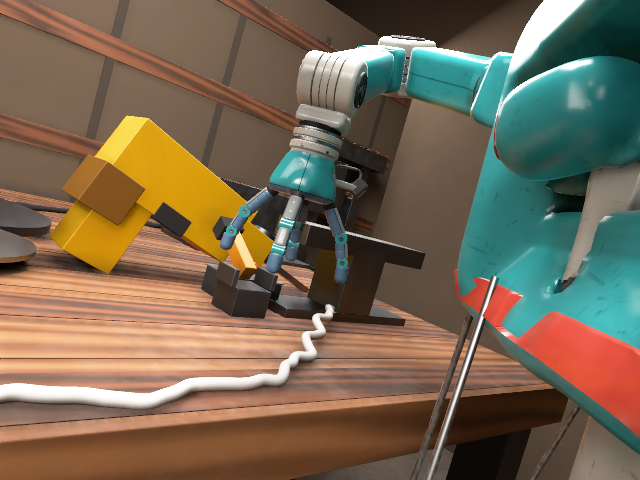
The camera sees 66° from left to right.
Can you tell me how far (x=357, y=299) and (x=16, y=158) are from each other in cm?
122.2

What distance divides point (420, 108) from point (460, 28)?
1.585ft

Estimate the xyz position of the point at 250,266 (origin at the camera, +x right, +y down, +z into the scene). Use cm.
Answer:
(-12.0, 4.6, 84.5)

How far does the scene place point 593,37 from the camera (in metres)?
0.317

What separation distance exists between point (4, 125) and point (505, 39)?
231.0cm

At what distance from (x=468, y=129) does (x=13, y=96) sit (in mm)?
2077

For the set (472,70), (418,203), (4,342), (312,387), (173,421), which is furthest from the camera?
(418,203)

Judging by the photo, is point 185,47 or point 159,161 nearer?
point 159,161

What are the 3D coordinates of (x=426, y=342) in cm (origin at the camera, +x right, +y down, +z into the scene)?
(22.5, 21.7, 103.4)

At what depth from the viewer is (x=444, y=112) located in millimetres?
2761

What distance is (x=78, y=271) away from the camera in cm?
82.4

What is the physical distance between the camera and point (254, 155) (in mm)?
2085

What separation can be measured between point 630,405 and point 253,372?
0.466 m

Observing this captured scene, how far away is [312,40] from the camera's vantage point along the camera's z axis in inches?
83.85

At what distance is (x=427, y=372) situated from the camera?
2.639 feet

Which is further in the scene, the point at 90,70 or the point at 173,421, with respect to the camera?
the point at 90,70

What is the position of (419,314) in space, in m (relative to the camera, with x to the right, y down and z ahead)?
(0.541, 0.405, 2.662)

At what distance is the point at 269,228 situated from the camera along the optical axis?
1.767m

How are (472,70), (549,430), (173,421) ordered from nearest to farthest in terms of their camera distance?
(173,421) → (472,70) → (549,430)

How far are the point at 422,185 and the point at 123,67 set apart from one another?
170.2 cm

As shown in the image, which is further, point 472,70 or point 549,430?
point 549,430

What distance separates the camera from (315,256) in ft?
8.002

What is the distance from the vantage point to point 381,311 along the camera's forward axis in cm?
114.8
